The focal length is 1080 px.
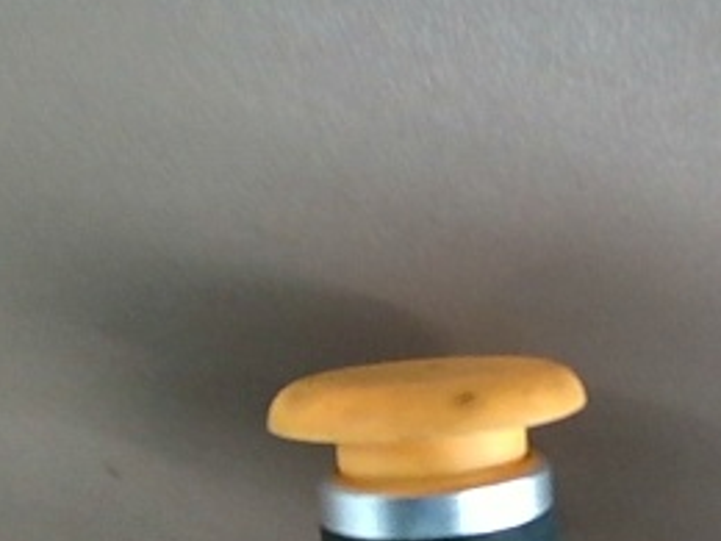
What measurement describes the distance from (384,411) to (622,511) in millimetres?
52

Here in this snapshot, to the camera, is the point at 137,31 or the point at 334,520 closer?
the point at 334,520

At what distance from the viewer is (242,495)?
165mm

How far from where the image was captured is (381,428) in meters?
0.126

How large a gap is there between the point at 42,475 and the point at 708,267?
104mm

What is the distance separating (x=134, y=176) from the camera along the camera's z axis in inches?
6.37

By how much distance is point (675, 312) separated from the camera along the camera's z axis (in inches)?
6.00

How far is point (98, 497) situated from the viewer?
0.552ft

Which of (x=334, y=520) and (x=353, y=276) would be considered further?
(x=353, y=276)

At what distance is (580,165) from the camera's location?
0.500 ft

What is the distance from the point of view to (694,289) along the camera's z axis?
0.152m

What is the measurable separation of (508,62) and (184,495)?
0.080m

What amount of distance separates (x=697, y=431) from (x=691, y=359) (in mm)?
11

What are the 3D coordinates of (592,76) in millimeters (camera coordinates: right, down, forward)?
(33, -27, 151)

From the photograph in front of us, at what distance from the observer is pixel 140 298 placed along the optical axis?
164mm

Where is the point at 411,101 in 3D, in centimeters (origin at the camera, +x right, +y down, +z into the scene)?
(0.8, -2.3, 15.5)

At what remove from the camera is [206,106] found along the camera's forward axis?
0.159 meters

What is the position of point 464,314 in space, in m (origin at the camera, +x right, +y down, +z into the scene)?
(0.015, 0.006, 0.157)
